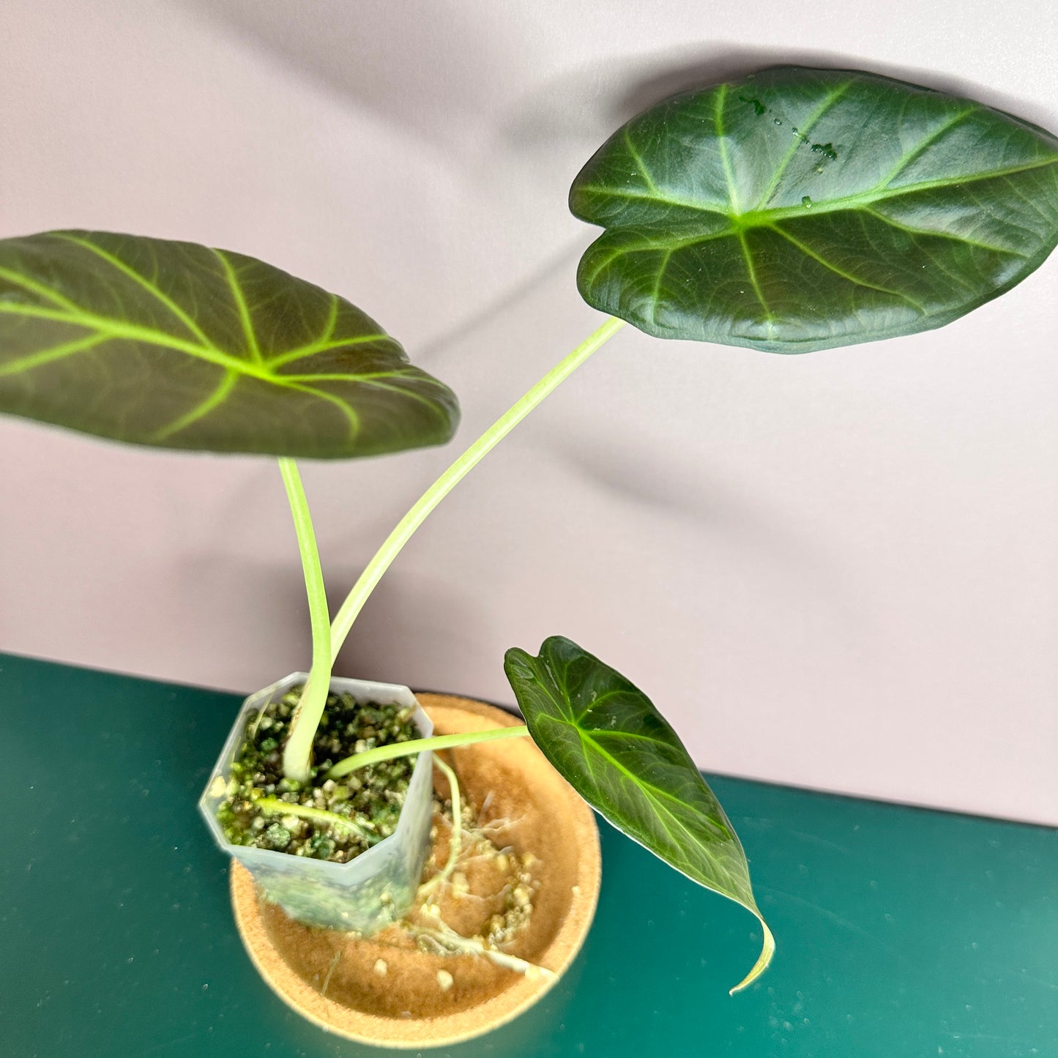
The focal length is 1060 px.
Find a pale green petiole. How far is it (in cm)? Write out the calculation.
Position in the image: (381, 564)
Edge pixels: (282, 770), (610, 316)
Apparent size = sqrt((610 - 282)^2 + (770 - 316)^2) = 560 px
Physical size: about 14.3 cm
Distance = focal length * physical size / apparent size = 1060 * 14.3 / 560 = 27.1 cm
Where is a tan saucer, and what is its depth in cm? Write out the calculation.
Position in the image: (415, 977)
Edge pixels: (313, 1021), (580, 799)
Apparent size = sqrt((580 - 313)^2 + (1021 - 799)^2) = 347 px
Physical size: about 11.1 cm
Distance = focal length * physical size / apparent size = 1060 * 11.1 / 347 = 33.9 cm
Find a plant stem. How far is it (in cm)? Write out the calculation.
Position in the image: (455, 478)
Edge pixels: (332, 656), (611, 316)
Apparent size = sqrt((611 - 332)^2 + (656 - 316)^2) = 440 px
Physical size: about 11.2 cm
Distance = focal length * physical size / apparent size = 1060 * 11.2 / 440 = 27.0 cm
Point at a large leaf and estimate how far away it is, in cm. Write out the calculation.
Position in the image: (630, 769)
Edge pixels: (516, 649), (774, 950)
Apparent size = sqrt((774 - 516)^2 + (950 - 649)^2) = 396 px
Physical size: about 9.9 cm
Distance = focal length * physical size / apparent size = 1060 * 9.9 / 396 = 26.5 cm
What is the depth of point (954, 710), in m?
0.371
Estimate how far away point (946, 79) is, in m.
0.249
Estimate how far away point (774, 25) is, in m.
0.247
